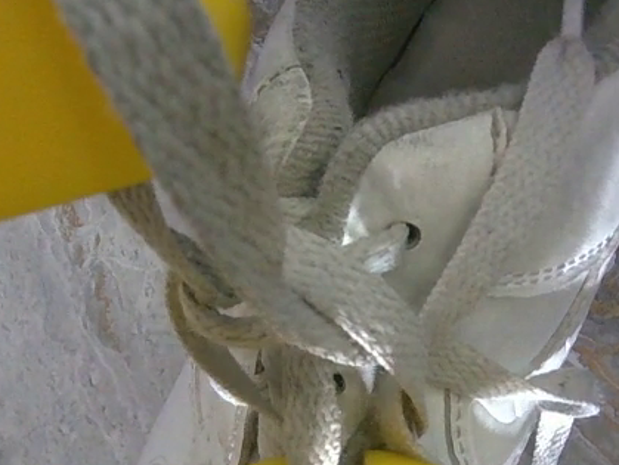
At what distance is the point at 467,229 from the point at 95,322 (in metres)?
0.178

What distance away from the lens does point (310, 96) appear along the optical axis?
0.088m

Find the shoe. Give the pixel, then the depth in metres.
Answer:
(435, 226), 0.073 metres

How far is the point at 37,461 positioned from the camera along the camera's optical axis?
0.209 metres

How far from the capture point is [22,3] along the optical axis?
0.118 ft

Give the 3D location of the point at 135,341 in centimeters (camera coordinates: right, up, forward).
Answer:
(-6.3, -4.0, 20.9)

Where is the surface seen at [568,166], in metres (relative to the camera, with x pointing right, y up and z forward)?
(0.034, 0.009, 0.076)

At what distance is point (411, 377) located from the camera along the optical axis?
0.075 metres

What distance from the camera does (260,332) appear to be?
7.0 centimetres

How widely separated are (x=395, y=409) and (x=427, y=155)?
37 millimetres

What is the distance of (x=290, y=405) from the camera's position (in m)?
0.081

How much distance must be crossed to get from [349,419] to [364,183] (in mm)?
35

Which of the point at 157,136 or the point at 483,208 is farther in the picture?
the point at 483,208

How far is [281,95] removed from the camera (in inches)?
3.61

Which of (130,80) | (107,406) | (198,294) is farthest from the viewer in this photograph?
(107,406)

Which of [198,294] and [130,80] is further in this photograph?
[198,294]

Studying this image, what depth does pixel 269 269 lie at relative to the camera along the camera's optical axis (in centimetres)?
6.3

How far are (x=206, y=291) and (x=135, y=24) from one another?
1.26 inches
